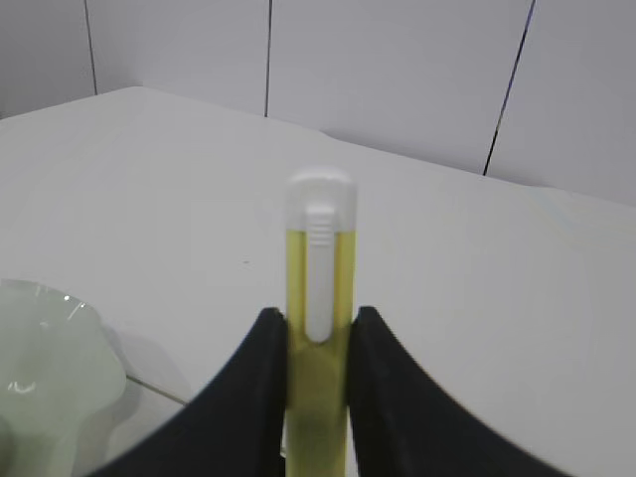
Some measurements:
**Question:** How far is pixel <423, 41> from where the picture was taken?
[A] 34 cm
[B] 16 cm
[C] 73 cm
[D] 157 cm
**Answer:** C

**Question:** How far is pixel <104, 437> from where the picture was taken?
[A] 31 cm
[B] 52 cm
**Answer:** A

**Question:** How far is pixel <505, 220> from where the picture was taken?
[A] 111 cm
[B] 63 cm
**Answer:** B

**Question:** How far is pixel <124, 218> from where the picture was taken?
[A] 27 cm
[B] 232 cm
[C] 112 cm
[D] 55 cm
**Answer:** D

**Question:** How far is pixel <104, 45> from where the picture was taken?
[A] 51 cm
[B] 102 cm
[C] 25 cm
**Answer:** B

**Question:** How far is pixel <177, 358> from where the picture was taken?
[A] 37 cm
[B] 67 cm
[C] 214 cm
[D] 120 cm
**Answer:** A

